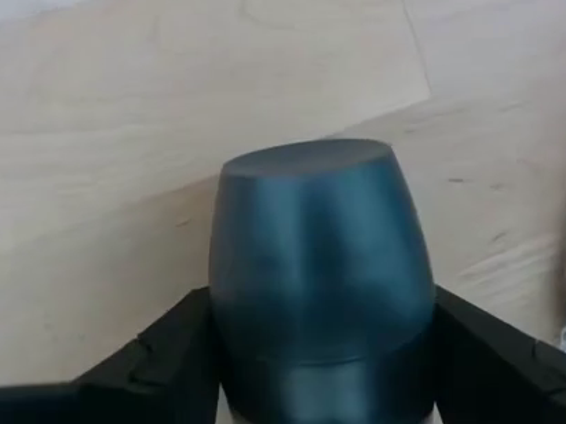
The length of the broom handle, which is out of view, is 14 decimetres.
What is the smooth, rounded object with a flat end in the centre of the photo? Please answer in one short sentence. It appears to be a dark blue cup or similar container, turned upside down.
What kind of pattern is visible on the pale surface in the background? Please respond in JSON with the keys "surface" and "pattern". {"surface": "pale wood", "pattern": "wood grain with a few darker marks"}
In three-dimensional space, how far apart are the spot @ (318, 280) and the surface at (287, 307)? Roughly 0.007 meters
Need depth of the spot @ (318, 280) from the camera. Roughly 0.073 meters
Say the depth of the surface at (287, 307). Roughly 0.074 meters
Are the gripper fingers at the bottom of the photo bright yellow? No, they are black.
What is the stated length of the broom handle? 14 decimetres
Which is the more faraway one, the surface at (190, 331) or the surface at (462, 54)? The surface at (462, 54)
